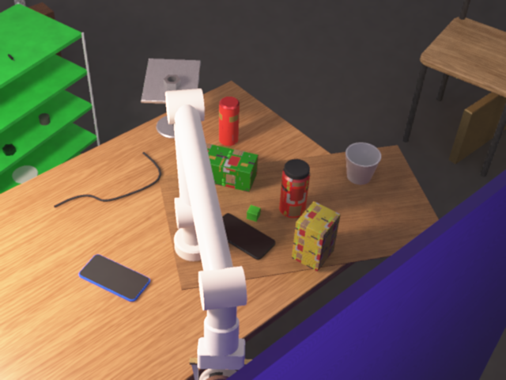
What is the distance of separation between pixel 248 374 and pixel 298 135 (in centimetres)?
122.4

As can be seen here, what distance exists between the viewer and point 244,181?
1.82m

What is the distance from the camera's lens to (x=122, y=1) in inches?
161.32

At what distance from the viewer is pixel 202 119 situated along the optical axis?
154.4 cm

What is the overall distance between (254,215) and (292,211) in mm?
93

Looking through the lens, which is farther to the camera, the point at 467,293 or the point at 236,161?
the point at 236,161

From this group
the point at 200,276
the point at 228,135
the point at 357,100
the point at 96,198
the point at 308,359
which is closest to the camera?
the point at 308,359

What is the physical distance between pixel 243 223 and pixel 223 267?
1.632ft

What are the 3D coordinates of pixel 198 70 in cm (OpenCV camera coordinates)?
(-14.6, -31.8, 193.1)

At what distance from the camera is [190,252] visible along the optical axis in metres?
1.66

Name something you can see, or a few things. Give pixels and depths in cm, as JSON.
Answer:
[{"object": "can", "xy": [228, 120], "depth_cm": 190.0}]

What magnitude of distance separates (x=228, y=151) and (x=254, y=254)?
30.0cm

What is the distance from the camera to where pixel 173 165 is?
1.91 metres

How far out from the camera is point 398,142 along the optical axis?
334.9 centimetres

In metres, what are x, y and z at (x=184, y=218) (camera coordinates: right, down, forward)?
(-0.149, 0.061, 1.587)

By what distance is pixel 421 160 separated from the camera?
3268 millimetres

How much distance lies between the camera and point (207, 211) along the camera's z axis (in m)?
1.34

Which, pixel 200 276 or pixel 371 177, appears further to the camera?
pixel 371 177
